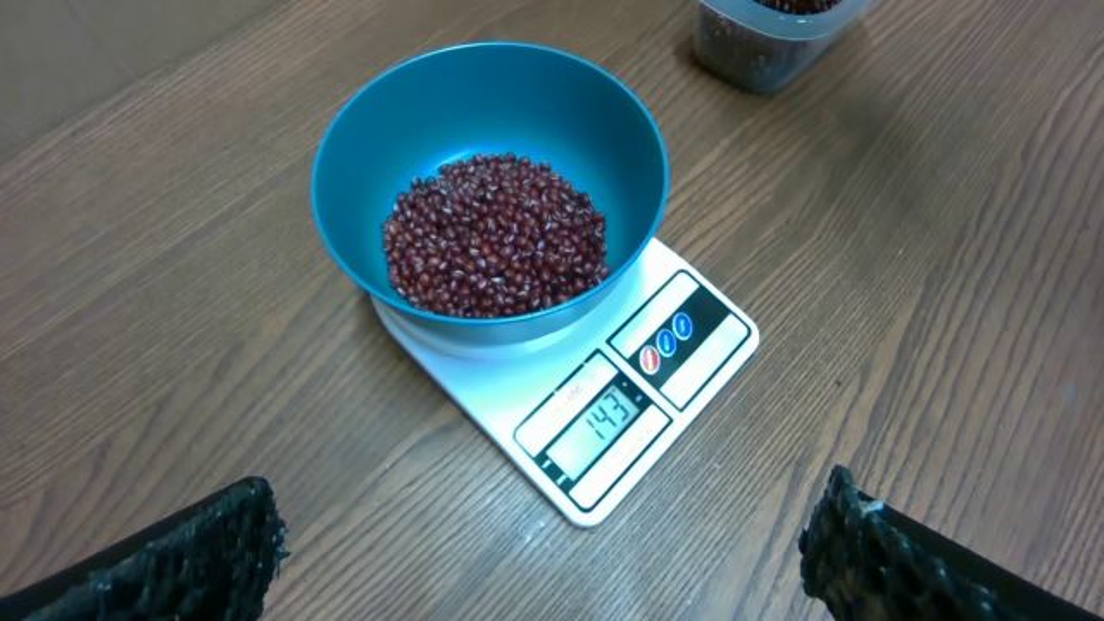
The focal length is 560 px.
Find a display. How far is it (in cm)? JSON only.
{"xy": [611, 413], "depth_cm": 29.5}
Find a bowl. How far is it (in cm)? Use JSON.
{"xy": [480, 97], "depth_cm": 32.0}
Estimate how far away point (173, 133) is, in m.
0.409
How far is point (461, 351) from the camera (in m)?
0.289
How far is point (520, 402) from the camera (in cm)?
29.3
